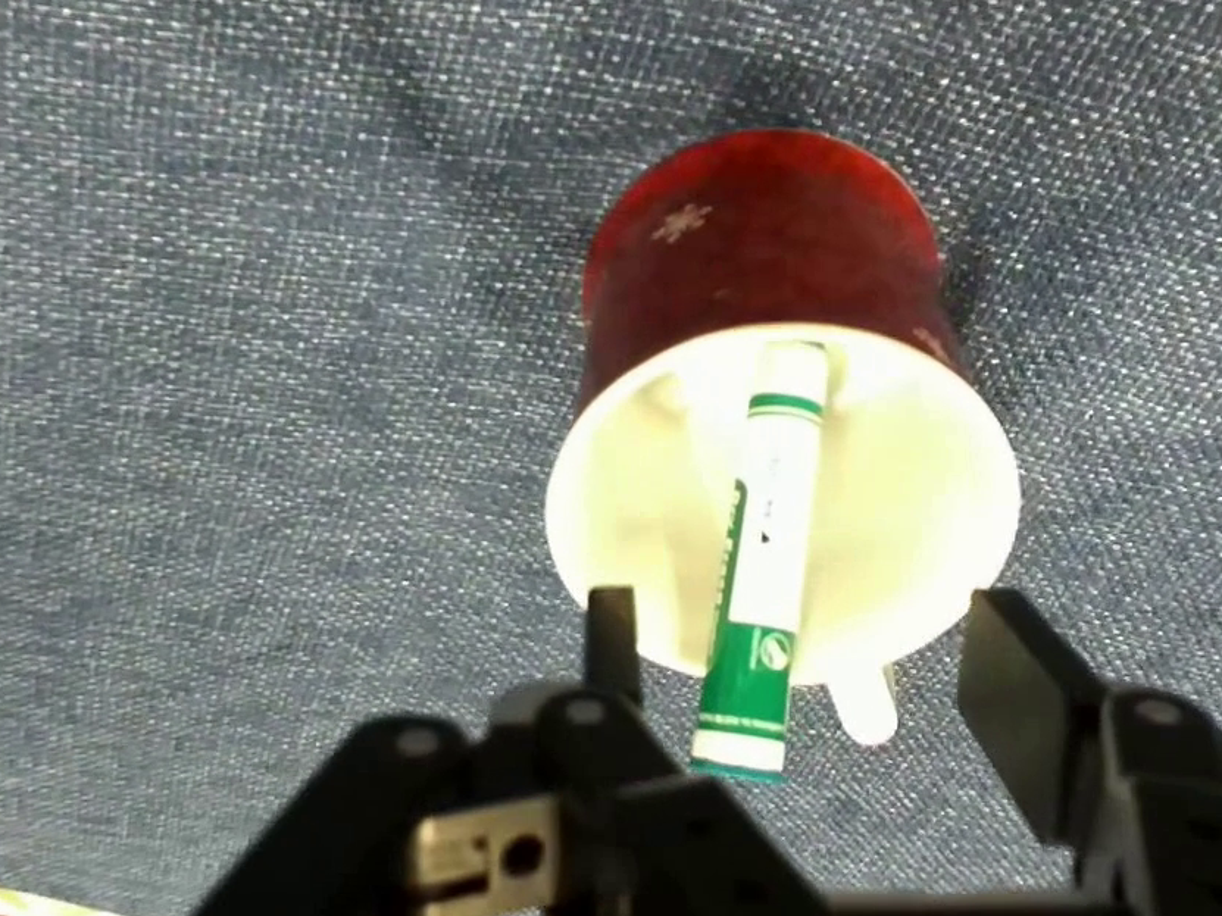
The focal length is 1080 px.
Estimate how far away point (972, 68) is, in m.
0.238
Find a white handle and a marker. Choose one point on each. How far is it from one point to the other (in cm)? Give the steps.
White handle: at (858, 688), depth ~ 24.0 cm
Marker: at (740, 740), depth ~ 21.3 cm
Difference in the image plane ~ 3.0 cm
Depth difference = 24.0 - 21.3 = 2.7 cm
Distance = sqrt(difference in the image plane**2 + depth difference**2) = sqrt(3.0**2 + 2.7**2) = 4.0 cm
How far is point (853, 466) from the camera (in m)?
0.226
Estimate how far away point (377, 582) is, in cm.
35.2
